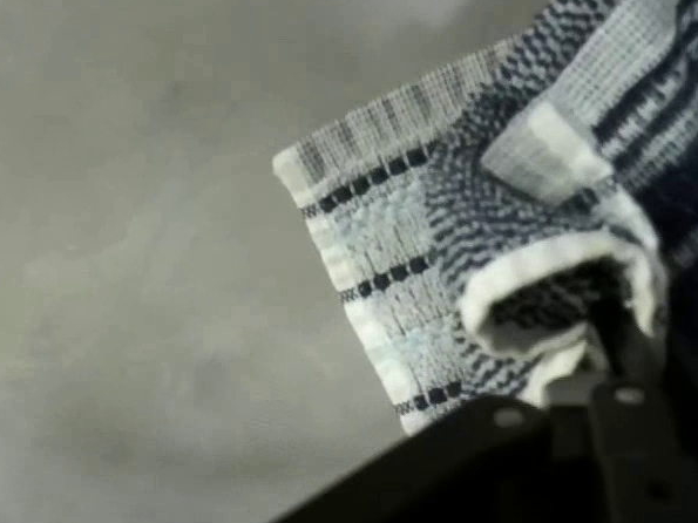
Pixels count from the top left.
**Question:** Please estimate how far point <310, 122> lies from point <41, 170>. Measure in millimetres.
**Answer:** About 81 millimetres apart.

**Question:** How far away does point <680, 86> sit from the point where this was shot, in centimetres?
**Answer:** Estimated at 17.6 centimetres.

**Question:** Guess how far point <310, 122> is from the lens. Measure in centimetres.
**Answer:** Depth: 25.1 centimetres.

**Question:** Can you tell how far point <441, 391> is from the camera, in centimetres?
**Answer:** It's about 20.5 centimetres away.

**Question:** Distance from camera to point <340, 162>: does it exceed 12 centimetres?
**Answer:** yes

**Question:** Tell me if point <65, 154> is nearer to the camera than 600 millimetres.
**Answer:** yes

